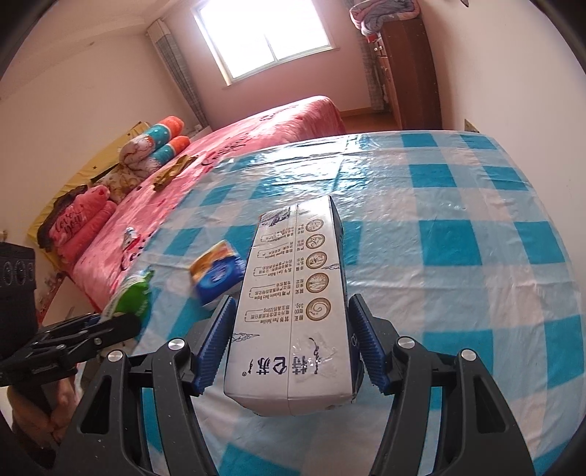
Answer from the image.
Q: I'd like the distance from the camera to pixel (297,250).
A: 12.3 centimeters
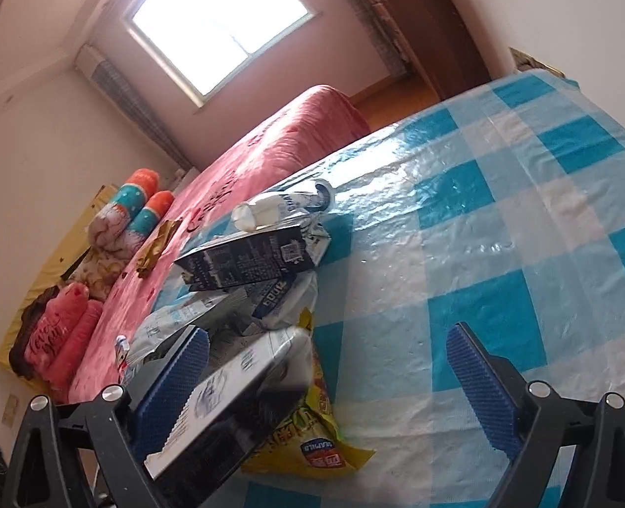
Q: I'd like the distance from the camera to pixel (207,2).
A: 190.2 centimeters
